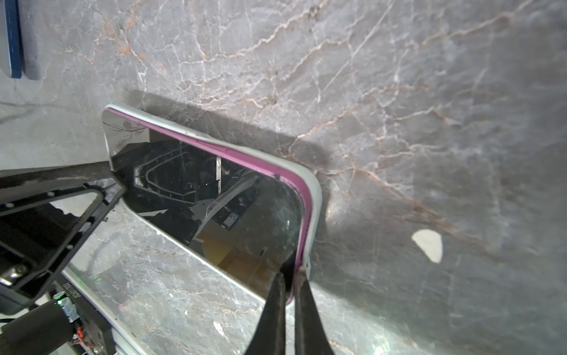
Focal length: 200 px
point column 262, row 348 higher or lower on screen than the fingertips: lower
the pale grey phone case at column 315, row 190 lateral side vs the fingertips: right
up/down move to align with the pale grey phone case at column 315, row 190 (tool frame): up 41 mm
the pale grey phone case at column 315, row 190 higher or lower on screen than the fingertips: higher
